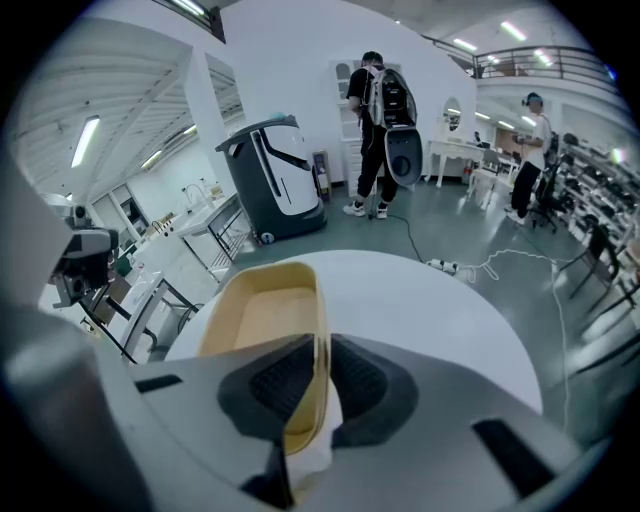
Answer this for the image: pixel (231, 162) closer to the camera than pixel (339, 230)?
A: Yes B: No
=> A
Give the 3D distance separating pixel (391, 222) and pixel (430, 204).
A: 1.37 m B: 0.75 m
=> B
Could you figure out which of pixel (423, 246) and pixel (430, 204) is farther away?
A: pixel (430, 204) B: pixel (423, 246)
=> A
Pixel (281, 129) — depth?
A: 1.37 m B: 0.92 m
=> B
Which has the lower depth value, pixel (391, 222) or pixel (355, 166)?
A: pixel (355, 166) B: pixel (391, 222)
=> B
